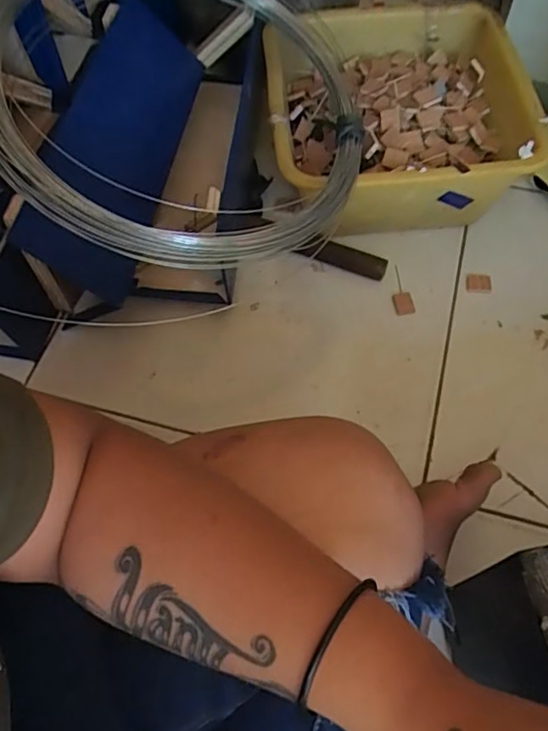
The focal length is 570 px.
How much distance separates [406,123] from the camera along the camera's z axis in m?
0.599

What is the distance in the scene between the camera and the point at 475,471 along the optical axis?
0.454 m

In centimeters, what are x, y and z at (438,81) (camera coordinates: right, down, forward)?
(19.3, -33.1, 65.2)

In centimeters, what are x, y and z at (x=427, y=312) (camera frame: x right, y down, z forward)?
(16.4, -5.7, 60.2)

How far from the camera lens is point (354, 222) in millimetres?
611

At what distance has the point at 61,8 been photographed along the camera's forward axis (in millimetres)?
564

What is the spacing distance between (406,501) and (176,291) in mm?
353

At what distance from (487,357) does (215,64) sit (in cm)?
46.8

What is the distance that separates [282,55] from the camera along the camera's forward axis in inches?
24.34

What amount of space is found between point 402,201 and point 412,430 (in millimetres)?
233

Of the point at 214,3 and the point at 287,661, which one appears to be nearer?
the point at 287,661

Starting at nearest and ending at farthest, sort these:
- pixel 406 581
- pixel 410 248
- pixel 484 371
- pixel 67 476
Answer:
pixel 67 476
pixel 406 581
pixel 484 371
pixel 410 248

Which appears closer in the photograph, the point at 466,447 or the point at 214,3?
the point at 466,447

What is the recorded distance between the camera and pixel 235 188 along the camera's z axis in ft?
2.117

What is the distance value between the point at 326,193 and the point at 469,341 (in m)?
0.215

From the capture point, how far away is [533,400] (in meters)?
0.546

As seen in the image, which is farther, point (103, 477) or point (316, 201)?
point (316, 201)

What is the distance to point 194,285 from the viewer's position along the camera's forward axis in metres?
0.593

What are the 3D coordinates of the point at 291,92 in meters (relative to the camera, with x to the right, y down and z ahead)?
(0.021, -0.326, 0.670)

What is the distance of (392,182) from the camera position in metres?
0.534

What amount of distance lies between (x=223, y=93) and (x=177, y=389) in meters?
0.386

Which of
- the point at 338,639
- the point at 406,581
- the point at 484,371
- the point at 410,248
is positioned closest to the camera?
the point at 338,639

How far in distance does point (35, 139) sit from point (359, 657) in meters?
0.413
